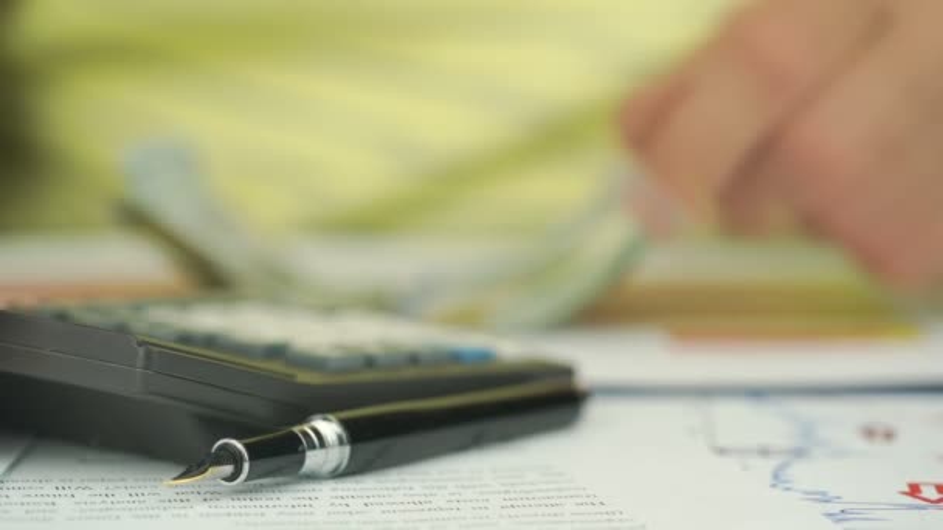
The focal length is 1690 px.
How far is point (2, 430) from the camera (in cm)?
45.5
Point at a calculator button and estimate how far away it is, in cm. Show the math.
Location: (326, 358)
Edges: (286, 357), (368, 361)
Span in the image = √((368 - 286)² + (361 - 357)²) = 82 px
Real span ≈ 2.2 cm
Distance from the camera = focal length × real span / span in the image = 1690 × 2.2 / 82 = 45.3 cm
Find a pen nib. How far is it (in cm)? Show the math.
Location: (205, 470)
Edges: (165, 482), (231, 461)
Span in the image = √((231 - 165)² + (482 - 461)²) = 69 px
Real span ≈ 1.6 cm
Distance from the camera = focal length × real span / span in the image = 1690 × 1.6 / 69 = 39.2 cm
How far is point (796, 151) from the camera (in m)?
0.64
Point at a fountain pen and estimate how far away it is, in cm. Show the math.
Location: (391, 434)
Edges: (168, 481), (583, 397)
Span in the image = √((583 - 168)² + (481 - 397)²) = 423 px
Real span ≈ 11.0 cm
Distance from the camera = focal length × real span / span in the image = 1690 × 11.0 / 423 = 43.9 cm
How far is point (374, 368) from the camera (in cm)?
46.6
